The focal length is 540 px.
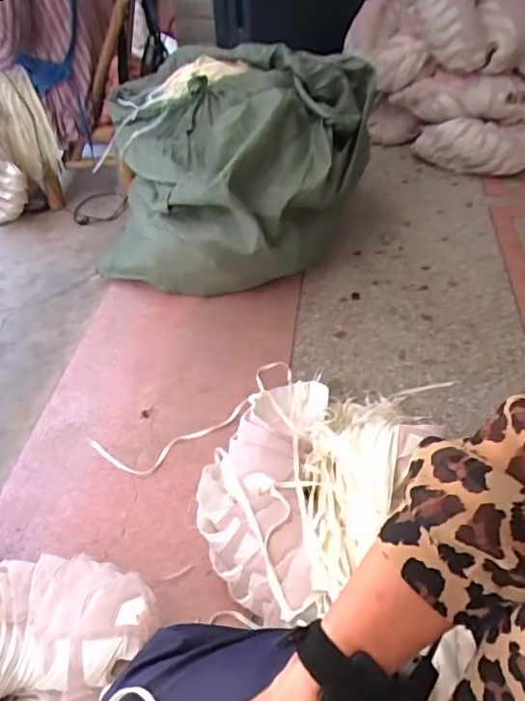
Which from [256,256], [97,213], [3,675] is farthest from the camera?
[97,213]

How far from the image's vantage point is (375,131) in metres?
2.03

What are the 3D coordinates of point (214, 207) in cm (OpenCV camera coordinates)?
(-10.4, -31.1, 117.1)

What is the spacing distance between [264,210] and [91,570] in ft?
2.76

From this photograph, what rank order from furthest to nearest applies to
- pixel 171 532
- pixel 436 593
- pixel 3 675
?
pixel 171 532, pixel 3 675, pixel 436 593

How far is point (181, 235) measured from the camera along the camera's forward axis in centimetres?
121.1

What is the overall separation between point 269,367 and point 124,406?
0.33m

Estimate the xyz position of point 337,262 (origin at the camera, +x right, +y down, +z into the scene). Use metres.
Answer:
(0.209, -0.247, 1.512)

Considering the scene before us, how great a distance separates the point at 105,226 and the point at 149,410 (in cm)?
84.1

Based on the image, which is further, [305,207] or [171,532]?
[305,207]

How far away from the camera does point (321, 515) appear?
0.85 meters

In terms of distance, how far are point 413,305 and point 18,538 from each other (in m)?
0.99

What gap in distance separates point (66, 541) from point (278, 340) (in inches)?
24.36

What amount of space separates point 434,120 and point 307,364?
4.241 feet

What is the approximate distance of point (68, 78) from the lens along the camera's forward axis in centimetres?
150.6

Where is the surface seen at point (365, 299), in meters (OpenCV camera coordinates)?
(0.270, -0.133, 1.417)

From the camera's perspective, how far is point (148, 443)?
1.09m

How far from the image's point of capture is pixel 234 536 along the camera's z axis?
0.81 m

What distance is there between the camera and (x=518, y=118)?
73.71 inches

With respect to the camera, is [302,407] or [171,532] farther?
[302,407]

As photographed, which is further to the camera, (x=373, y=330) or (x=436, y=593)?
(x=373, y=330)

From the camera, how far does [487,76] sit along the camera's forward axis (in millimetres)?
1869

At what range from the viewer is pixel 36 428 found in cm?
114.6
